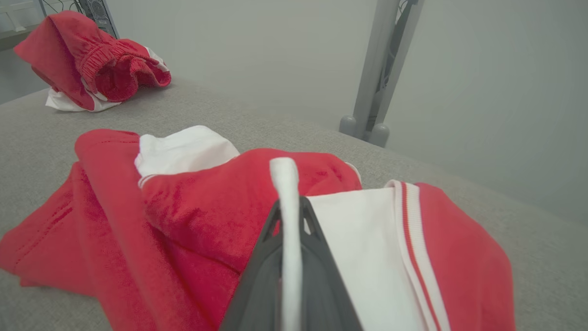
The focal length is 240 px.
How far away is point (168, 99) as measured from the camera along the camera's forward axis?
0.336 meters

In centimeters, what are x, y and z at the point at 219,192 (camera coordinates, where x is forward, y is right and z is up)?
(11.9, -3.7, -1.4)

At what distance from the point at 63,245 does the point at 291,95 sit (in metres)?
0.543

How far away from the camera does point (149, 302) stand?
10.3cm

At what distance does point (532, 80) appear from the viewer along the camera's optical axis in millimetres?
354

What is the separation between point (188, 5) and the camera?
0.608 m

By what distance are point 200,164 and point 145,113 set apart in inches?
8.45

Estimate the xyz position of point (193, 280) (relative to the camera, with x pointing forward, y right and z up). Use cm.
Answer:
(11.9, -5.0, -5.8)

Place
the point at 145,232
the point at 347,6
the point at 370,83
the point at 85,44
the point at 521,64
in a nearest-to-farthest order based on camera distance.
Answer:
the point at 145,232, the point at 85,44, the point at 521,64, the point at 347,6, the point at 370,83

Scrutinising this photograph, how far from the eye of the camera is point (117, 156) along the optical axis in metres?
0.150

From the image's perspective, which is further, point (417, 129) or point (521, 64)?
point (417, 129)

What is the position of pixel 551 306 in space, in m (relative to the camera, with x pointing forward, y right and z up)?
(0.163, 0.182, -0.099)

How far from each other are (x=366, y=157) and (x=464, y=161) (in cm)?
32.1

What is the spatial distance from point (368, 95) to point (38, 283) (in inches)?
21.29

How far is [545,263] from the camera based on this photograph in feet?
0.634

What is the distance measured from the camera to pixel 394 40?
431 millimetres

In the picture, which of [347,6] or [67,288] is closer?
[67,288]

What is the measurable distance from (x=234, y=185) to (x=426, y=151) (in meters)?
0.503

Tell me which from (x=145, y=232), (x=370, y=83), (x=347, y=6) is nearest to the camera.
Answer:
(x=145, y=232)

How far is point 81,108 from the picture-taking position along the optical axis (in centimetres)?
29.1

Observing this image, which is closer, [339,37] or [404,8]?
[404,8]

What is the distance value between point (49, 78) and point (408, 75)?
0.540 meters

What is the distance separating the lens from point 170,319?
0.326 feet
